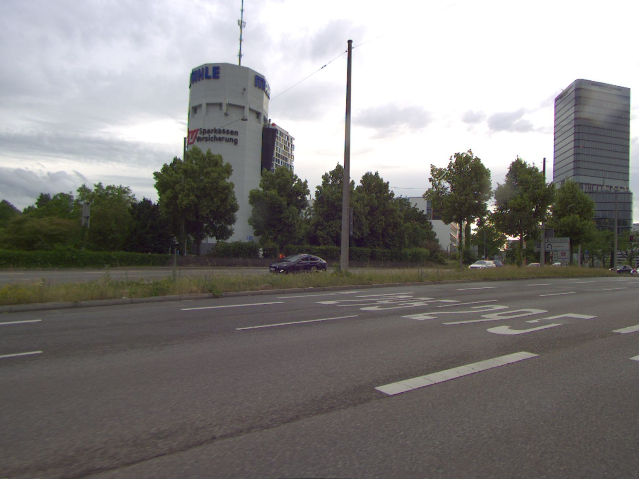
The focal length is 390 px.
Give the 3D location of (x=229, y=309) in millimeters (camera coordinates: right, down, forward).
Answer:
(-2300, 1722, 9994)

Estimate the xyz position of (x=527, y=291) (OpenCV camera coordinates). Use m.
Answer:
(8.25, 1.98, 15.63)

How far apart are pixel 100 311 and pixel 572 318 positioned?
11.1 meters

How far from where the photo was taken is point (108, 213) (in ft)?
104

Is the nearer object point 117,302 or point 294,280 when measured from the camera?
point 117,302

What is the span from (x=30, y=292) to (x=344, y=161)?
14.0 meters

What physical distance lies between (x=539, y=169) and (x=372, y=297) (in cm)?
2751

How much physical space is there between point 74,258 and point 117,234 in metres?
4.11

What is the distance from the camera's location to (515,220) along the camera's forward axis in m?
33.5

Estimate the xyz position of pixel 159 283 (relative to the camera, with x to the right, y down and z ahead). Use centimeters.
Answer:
(-535, 140, 1304)

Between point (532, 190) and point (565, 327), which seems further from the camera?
point (532, 190)

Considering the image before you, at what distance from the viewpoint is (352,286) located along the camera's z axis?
57.5ft

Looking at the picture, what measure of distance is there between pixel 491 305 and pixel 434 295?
9.96 ft

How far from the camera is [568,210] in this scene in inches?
1708

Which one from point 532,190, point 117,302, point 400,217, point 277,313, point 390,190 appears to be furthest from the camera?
point 400,217

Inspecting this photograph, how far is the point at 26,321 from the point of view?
8.09 meters

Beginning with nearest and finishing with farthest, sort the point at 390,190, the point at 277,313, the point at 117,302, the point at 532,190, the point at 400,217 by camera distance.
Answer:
1. the point at 277,313
2. the point at 117,302
3. the point at 532,190
4. the point at 390,190
5. the point at 400,217

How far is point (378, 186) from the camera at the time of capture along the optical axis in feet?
189

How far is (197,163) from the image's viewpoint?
123 feet

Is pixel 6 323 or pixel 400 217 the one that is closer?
pixel 6 323

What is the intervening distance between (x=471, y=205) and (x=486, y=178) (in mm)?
2140

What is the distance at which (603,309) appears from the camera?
10.8 metres

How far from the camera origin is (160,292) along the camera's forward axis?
1259 centimetres
